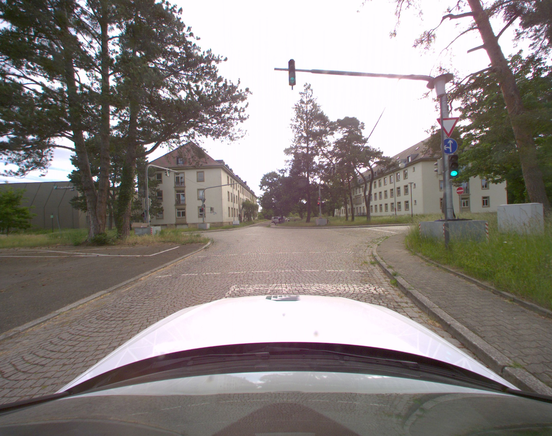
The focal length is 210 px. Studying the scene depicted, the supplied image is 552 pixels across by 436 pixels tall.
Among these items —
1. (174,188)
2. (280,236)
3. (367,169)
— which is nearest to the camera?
(280,236)

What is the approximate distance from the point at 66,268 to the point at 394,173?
57970mm

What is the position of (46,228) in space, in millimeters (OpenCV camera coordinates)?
(-43670, 2228, 38598)

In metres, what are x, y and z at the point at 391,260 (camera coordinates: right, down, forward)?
(3.58, 1.36, 6.59)

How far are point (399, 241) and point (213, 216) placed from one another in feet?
117

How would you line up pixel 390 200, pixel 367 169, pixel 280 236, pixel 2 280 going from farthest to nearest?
pixel 390 200, pixel 367 169, pixel 280 236, pixel 2 280

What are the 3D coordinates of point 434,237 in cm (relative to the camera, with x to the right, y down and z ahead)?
(542, 72, 724)

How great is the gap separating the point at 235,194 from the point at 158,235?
37.1 meters

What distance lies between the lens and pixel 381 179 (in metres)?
58.1

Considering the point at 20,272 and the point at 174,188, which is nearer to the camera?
the point at 20,272

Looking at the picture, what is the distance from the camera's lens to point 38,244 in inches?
509

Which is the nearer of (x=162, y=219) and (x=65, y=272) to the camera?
(x=65, y=272)

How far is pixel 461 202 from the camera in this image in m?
41.0

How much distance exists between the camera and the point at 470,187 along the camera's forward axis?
41.1 meters

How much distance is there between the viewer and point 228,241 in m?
14.3

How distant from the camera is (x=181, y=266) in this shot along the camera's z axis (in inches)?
280

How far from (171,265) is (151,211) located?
3317 centimetres

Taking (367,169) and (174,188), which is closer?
(367,169)

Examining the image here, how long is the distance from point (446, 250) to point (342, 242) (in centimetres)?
607

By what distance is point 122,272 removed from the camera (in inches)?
251

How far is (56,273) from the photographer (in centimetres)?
637

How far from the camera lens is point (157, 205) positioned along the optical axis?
37.9m

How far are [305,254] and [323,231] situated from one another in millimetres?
12410
